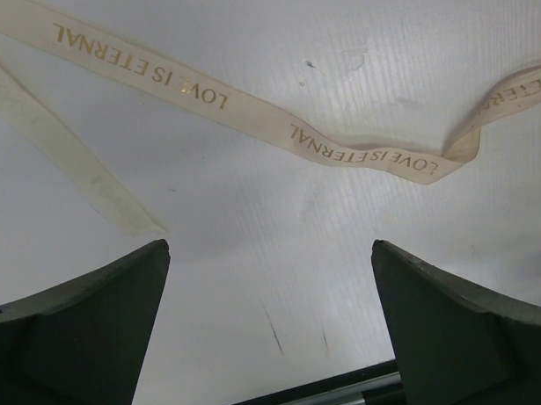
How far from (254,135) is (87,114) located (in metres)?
0.112

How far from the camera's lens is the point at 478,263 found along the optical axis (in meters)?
0.282

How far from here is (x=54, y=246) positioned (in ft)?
0.857

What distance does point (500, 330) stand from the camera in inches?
2.56

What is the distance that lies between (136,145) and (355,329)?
234 millimetres

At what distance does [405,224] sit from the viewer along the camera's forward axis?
0.877 ft

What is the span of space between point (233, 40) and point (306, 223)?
0.447ft

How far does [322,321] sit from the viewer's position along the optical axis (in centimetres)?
29.6

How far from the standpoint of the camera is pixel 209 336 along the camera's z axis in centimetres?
29.6

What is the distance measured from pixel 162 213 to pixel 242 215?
59mm

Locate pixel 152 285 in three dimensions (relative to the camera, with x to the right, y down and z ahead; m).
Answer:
(-0.045, 0.031, 0.131)

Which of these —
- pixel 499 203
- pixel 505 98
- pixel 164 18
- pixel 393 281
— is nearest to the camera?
pixel 393 281

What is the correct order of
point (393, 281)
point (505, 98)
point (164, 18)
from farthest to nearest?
point (505, 98) → point (164, 18) → point (393, 281)

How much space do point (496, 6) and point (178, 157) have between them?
230mm

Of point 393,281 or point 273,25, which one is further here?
point 273,25

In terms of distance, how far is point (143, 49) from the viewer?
0.218 m

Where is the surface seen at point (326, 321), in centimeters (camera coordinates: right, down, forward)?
(4.9, 10.3, 29.6)

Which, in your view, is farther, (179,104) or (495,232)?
(495,232)

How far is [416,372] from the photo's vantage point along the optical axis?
0.103m

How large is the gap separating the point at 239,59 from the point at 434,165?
0.515 feet

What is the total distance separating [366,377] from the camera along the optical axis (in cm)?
32.3

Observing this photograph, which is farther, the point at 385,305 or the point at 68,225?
the point at 68,225

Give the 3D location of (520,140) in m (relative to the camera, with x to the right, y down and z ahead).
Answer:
(0.182, -0.046, 0.248)
